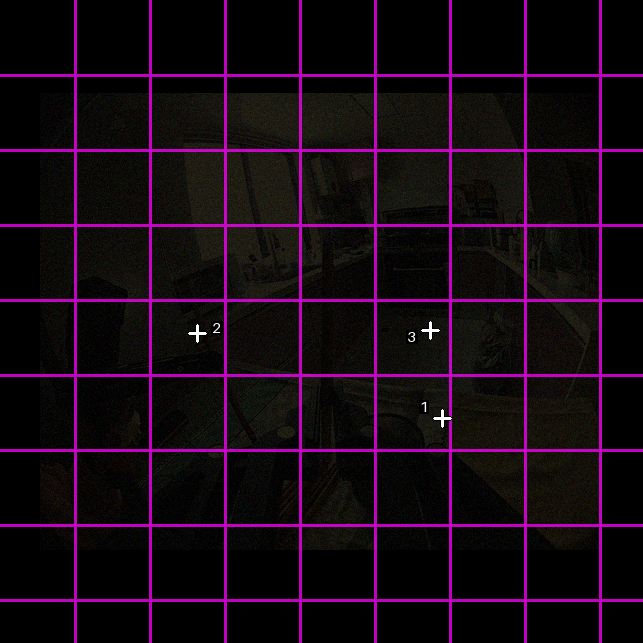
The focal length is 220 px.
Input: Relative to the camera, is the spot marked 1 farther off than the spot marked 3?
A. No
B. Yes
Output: A. No
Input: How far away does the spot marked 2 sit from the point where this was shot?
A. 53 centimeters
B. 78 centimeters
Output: B. 78 centimeters
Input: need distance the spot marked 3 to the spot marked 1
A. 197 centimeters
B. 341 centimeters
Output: A. 197 centimeters
